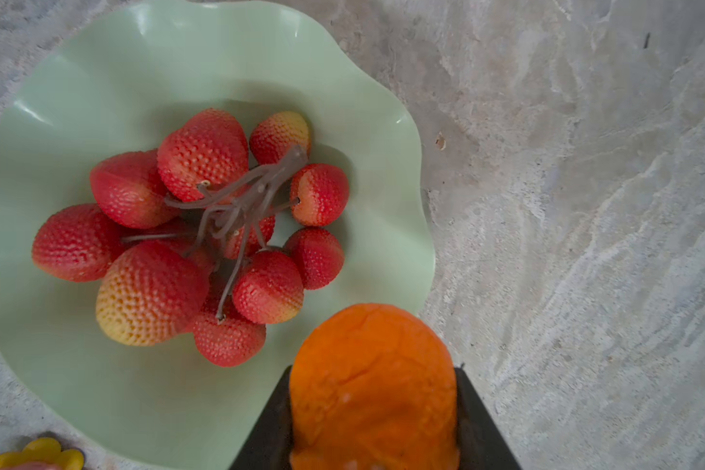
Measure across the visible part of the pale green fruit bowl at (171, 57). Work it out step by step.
Actual span ≈ 21.7 cm
Edges: (10, 367), (365, 74)
Apparent span = √((365 - 10)² + (367 - 74)²) = 460 px
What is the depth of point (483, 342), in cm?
24.0
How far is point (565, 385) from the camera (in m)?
0.245
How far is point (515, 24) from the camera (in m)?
0.235
